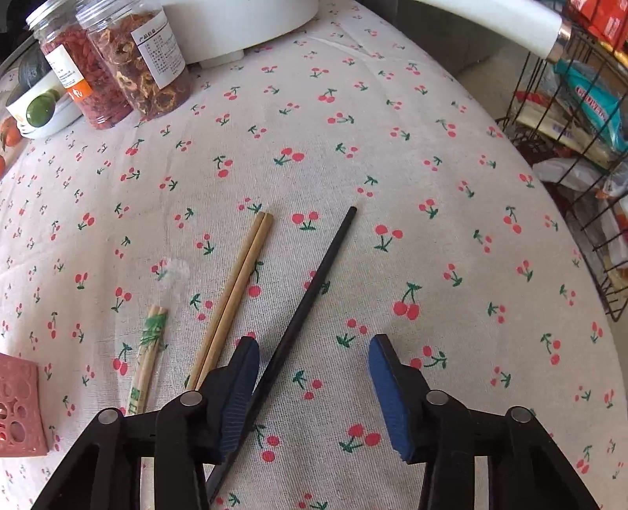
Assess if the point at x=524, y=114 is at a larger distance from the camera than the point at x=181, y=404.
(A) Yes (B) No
(A) Yes
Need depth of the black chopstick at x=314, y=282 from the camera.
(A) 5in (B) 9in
(A) 5in
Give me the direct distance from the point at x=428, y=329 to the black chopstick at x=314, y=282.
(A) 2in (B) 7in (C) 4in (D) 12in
(A) 2in
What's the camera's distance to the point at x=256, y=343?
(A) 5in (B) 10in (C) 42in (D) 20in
(A) 5in
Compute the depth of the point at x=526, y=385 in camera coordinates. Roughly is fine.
4in.
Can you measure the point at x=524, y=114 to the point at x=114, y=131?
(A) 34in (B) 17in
(B) 17in
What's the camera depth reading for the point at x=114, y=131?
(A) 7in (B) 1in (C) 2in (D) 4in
(A) 7in
